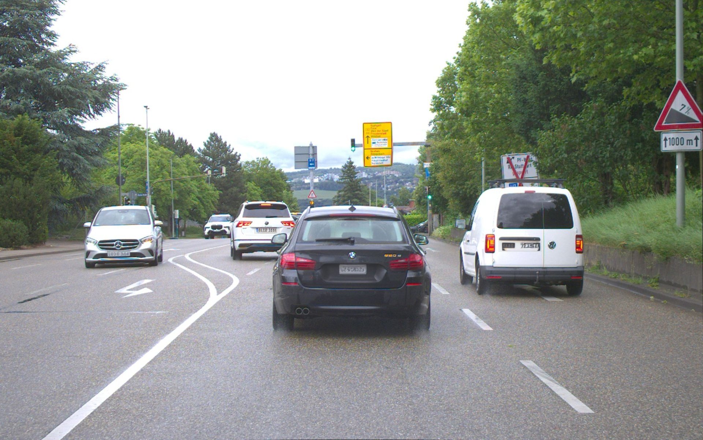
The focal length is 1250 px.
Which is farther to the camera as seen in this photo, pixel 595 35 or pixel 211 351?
pixel 595 35

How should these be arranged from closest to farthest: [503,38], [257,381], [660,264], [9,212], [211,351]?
[257,381], [211,351], [660,264], [503,38], [9,212]

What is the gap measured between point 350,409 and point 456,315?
7851 millimetres

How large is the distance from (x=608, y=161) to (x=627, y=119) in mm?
1112

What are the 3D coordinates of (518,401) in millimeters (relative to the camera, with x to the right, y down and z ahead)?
(1320, 1438, 9766)

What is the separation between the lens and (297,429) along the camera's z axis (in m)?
8.50

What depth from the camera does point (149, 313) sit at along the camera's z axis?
17.1 meters

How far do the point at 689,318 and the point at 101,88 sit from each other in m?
54.7

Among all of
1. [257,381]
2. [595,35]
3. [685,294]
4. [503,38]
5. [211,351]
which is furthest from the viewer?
[503,38]

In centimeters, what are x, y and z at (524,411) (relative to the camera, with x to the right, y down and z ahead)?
(129, 143, 922)

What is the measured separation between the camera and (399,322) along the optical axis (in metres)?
14.2

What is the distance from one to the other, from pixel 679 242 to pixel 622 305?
2309 mm

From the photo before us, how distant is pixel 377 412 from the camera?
912cm

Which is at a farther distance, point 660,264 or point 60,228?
point 60,228

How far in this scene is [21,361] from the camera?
12.1m

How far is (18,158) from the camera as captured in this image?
55686mm

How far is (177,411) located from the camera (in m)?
9.14

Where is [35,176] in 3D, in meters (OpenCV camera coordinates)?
(-14.04, -1.76, 56.13)

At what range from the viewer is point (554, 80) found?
3446 cm

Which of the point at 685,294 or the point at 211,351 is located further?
the point at 685,294

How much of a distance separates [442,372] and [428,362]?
774 mm

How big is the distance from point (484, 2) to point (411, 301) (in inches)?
1302

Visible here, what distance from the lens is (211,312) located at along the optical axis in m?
17.3
